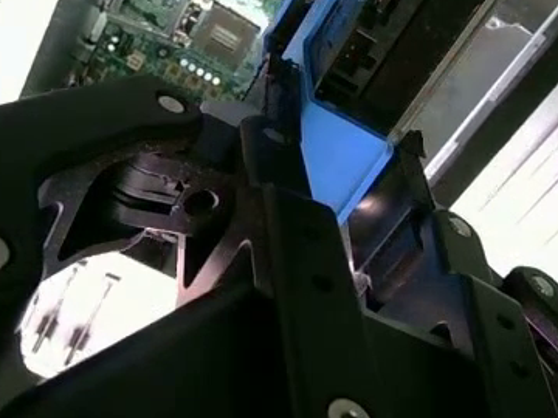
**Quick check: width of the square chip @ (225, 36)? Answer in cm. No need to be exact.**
4 cm

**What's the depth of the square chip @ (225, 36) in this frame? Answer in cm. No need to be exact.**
48 cm

